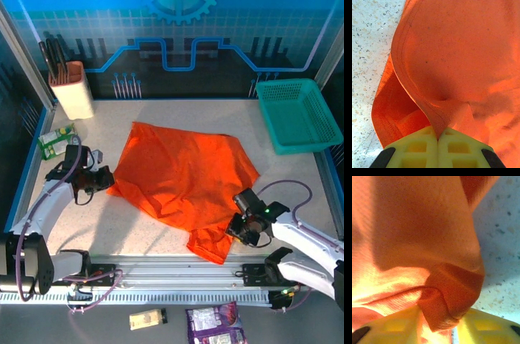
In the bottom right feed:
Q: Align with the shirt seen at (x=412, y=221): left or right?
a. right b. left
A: b
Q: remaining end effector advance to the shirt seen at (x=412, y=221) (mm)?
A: 7 mm
